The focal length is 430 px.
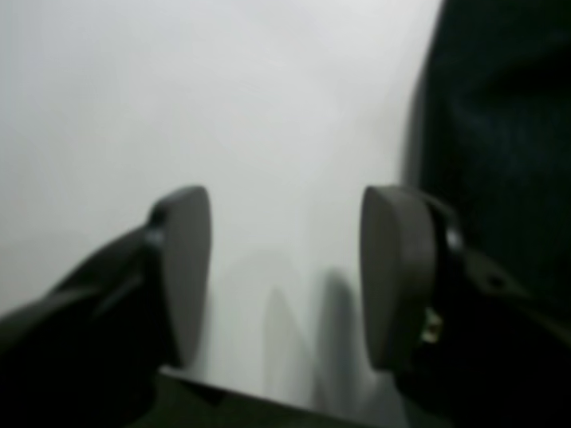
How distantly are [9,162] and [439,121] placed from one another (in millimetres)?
149

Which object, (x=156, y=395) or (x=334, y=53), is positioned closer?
(x=334, y=53)

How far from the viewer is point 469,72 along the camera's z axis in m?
0.14

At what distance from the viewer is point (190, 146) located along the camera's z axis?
0.495 ft

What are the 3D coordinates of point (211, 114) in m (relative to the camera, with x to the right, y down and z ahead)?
(-0.025, -0.034, 0.150)

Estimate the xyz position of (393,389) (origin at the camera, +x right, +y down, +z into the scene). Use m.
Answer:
(0.036, 0.058, 0.140)

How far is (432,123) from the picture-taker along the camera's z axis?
0.14 metres

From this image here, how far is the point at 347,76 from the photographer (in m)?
0.15

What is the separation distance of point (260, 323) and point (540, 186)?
3.94 inches

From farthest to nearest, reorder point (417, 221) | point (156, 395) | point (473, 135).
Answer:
1. point (156, 395)
2. point (473, 135)
3. point (417, 221)

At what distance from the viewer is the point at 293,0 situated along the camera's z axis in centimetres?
14.9

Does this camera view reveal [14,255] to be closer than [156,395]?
Yes

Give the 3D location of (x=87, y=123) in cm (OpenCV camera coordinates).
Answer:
(-7.0, -3.1, 15.5)

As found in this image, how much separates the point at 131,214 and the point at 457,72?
11.7cm

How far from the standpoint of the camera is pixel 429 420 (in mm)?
139

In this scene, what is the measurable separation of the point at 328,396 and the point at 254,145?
88 mm

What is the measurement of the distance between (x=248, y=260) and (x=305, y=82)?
0.205 feet

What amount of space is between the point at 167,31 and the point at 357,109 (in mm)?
71

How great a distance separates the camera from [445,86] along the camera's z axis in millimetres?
137

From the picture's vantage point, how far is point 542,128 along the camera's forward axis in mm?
137

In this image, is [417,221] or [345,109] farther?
[345,109]

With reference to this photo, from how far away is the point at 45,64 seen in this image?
158 mm

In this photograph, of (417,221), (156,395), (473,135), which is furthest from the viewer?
(156,395)
